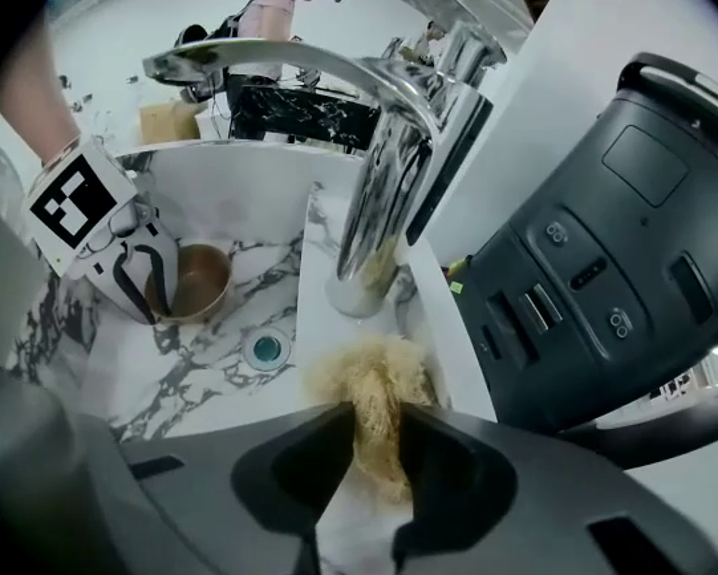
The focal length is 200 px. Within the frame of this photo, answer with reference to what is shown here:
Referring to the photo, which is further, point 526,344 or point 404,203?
point 526,344

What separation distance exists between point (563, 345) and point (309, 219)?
52.2cm

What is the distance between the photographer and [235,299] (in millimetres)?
268

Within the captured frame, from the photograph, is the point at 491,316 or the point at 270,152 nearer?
the point at 270,152

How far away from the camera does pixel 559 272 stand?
309 mm

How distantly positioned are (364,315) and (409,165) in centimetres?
10.5

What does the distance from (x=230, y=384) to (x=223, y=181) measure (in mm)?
276

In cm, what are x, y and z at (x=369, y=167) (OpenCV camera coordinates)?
(0.4, -5.7, 8.9)

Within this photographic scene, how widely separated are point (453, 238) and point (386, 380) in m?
0.731

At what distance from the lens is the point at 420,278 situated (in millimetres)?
146

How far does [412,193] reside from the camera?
8.6cm

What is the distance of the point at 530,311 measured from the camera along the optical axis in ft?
1.217

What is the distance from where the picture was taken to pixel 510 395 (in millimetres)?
393

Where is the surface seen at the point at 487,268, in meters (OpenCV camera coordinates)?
(0.366, -0.059, 0.506)

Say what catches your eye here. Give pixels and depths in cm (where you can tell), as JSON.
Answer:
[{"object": "dark grey appliance", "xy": [637, 229]}, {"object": "chrome faucet", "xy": [384, 187], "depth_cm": 8.9}]

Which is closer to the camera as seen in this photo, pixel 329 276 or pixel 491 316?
pixel 329 276

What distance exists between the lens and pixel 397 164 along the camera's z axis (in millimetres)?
79

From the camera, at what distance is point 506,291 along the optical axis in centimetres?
44.0
